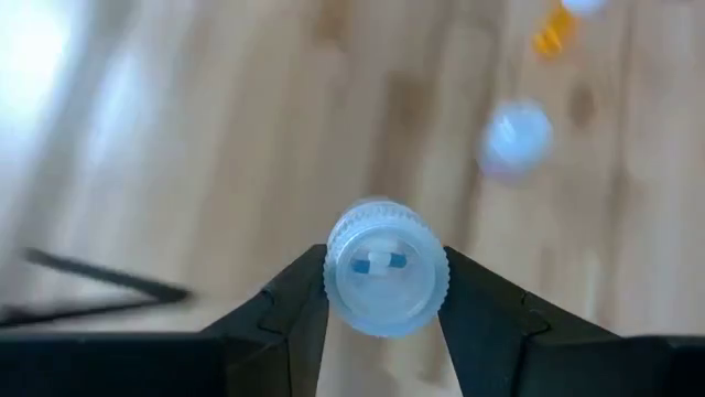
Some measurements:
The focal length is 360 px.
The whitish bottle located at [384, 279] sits 0.088 m from the camera.
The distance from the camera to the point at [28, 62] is 0.354 m.
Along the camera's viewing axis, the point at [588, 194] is 0.259 m out.
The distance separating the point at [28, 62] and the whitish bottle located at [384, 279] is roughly 0.456 m.
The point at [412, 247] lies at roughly 0.086 m from the camera.
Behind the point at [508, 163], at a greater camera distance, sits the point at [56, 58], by 0.122 m.
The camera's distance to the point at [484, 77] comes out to 0.287 m.
